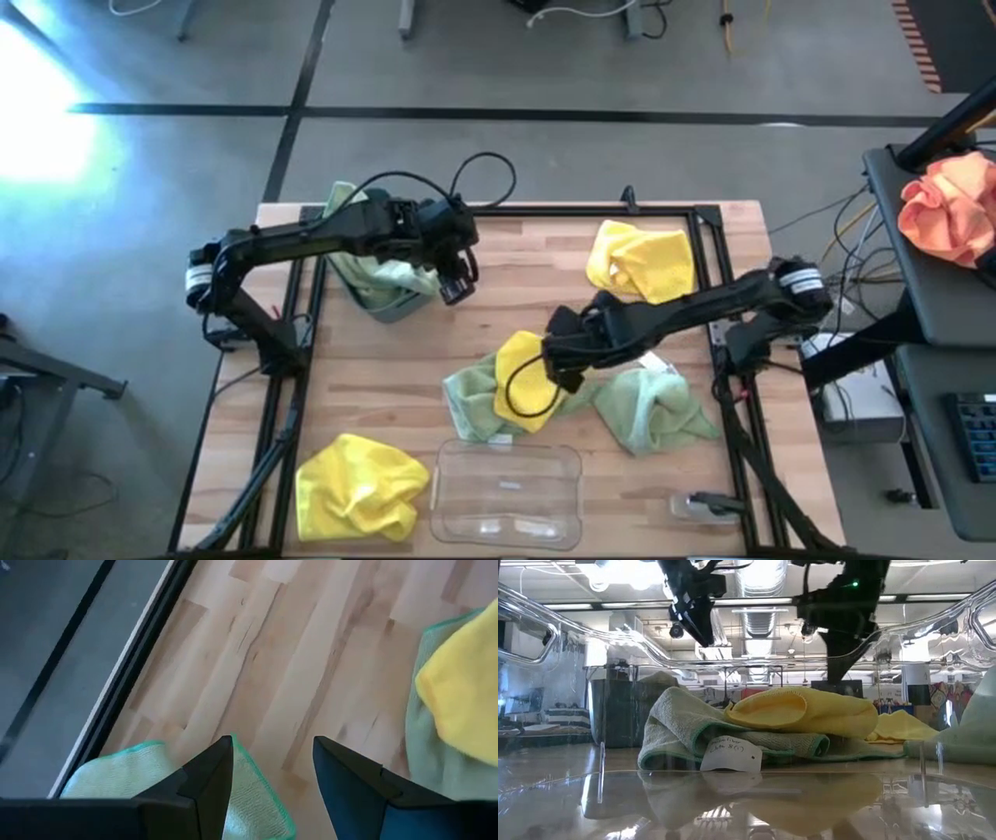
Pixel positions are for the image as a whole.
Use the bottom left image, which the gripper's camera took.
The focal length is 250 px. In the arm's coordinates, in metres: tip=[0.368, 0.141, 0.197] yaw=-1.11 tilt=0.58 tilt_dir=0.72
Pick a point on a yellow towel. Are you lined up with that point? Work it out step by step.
Yellow towel: at (463, 693)
Going straight down, the gripper lands at: (288, 752)
Error right in the picture ≈ 0.159 m
Error up in the picture ≈ 0.050 m
Picture right, in the arm's axes = (cos(yaw), sin(yaw)) = (cos(-1.11), sin(-1.11)) = (0.445, -0.896)
Picture up, in the arm's axes = (-sin(yaw), cos(yaw)) = (0.896, 0.445)
Move = error right × picture right + error up × picture up = 0.159 × (0.445, -0.896) + 0.050 × (0.896, 0.445) = (0.116, -0.120) m
Goal = tip + move = (0.368, 0.141) + (0.116, -0.120) = (0.484, 0.021) m
Length of the move = √(0.116² + (-0.120)²) = 0.167 m
Lined up (within 0.02 m)? 0.167 ≥ 0.02, so no
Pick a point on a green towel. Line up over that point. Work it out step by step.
Green towel: at (140, 774)
Going straight down, the gripper lands at: (288, 752)
Error right in the picture ≈ -0.138 m
Error up in the picture ≈ -0.022 m
Picture right, in the arm's axes = (cos(yaw), sin(yaw)) = (cos(-1.11), sin(-1.11)) = (0.445, -0.896)
Picture up, in the arm's axes = (-sin(yaw), cos(yaw)) = (0.896, 0.445)
Move = error right × picture right + error up × picture up = -0.138 × (0.445, -0.896) + (-0.022) × (0.896, 0.445) = (-0.081, 0.114) m
Goal = tip + move = (0.368, 0.141) + (-0.081, 0.114) = (0.287, 0.255) m
Length of the move = √((-0.081)² + 0.114²) = 0.140 m
Lined up before the move (within 0.02 m)? 0.140 ≥ 0.02, so no
